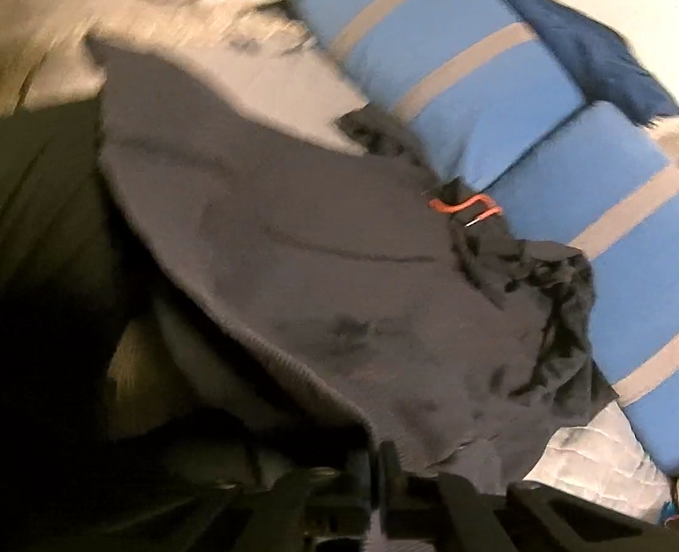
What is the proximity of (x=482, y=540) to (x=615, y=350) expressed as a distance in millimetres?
684

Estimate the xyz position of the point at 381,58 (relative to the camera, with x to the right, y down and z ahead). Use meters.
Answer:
(0.072, -0.407, 0.790)

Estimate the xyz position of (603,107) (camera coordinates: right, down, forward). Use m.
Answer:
(0.439, -0.304, 0.659)

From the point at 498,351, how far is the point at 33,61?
72.1 cm

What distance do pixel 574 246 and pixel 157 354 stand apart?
2.019ft

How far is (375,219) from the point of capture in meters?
0.516

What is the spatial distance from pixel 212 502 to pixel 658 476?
753 mm

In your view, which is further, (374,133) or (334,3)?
(334,3)

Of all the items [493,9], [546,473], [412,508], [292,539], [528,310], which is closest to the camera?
[292,539]

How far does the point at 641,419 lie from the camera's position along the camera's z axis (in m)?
0.587

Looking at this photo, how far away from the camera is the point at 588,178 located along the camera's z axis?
664 millimetres

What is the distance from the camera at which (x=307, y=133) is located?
0.625 meters

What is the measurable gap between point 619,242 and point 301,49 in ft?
2.226

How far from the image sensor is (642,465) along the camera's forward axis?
54.7 cm

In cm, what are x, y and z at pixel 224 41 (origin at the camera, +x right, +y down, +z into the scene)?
(-19.6, -40.2, 69.4)

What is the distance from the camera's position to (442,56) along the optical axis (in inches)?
29.23

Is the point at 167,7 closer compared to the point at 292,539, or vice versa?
the point at 292,539

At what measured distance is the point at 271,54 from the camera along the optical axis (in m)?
0.766

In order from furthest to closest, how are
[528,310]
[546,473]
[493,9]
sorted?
[493,9] → [528,310] → [546,473]

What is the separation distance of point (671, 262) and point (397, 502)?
0.696 meters

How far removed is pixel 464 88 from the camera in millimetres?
732

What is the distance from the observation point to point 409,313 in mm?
449

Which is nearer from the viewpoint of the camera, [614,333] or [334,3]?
[614,333]
